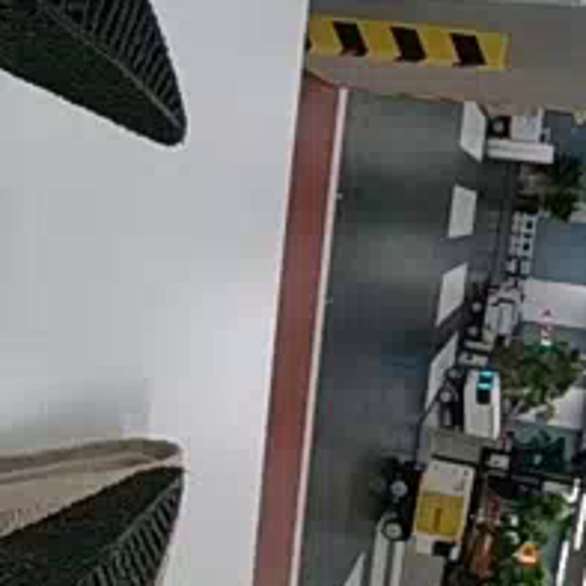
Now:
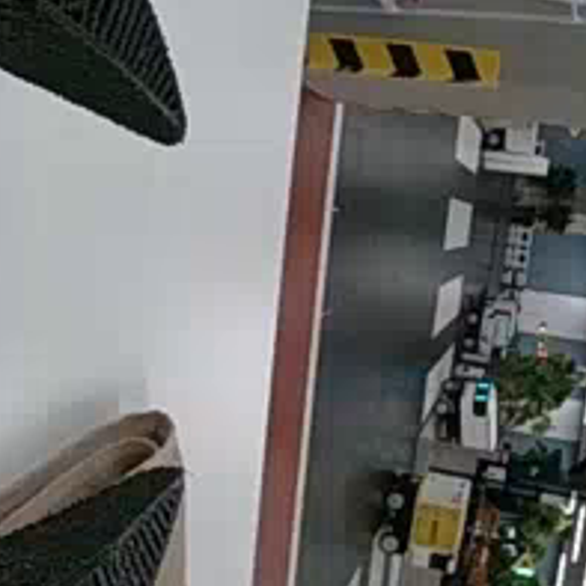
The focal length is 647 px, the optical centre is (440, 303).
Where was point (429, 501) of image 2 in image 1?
[432, 489]
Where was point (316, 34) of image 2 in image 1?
[318, 17]
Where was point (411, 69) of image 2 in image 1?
[416, 54]
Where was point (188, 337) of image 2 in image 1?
[186, 322]
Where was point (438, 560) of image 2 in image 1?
[442, 547]
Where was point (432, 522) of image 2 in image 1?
[436, 509]
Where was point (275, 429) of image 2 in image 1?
[278, 417]
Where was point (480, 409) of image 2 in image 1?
[483, 397]
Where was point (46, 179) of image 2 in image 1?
[31, 153]
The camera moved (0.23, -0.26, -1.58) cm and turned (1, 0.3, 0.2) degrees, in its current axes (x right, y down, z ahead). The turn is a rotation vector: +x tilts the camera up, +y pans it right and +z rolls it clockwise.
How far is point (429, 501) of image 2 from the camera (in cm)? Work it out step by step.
In image 1: (432, 489)
Lens distortion: small
Without the rotation = (432, 489) rotated by (-1, -0.3, -0.2) degrees = (429, 501)
Shift in x = 429 − 429 = 0 px, too small to triangulate
Depth ≈ 523.9 cm
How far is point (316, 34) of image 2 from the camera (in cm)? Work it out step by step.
In image 1: (318, 17)
Lens distortion: small
Without the rotation = (318, 17) rotated by (-1, -0.3, -0.2) degrees = (314, 31)
Shift in y = 31 − 34 = -3 px, too small to triangulate
Depth ≈ 202.6 cm
